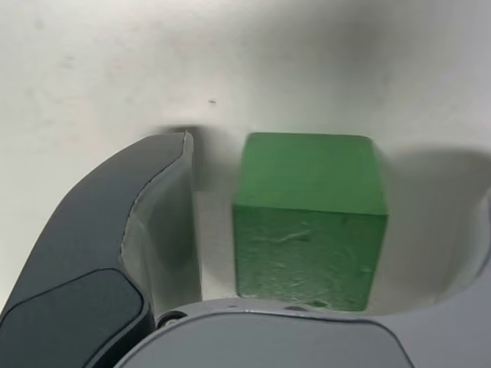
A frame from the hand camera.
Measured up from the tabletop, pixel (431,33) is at 0 centimeters.
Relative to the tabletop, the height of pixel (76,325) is 9 centimeters.
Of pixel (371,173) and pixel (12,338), pixel (371,173) is lower.
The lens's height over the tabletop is 12 centimeters.
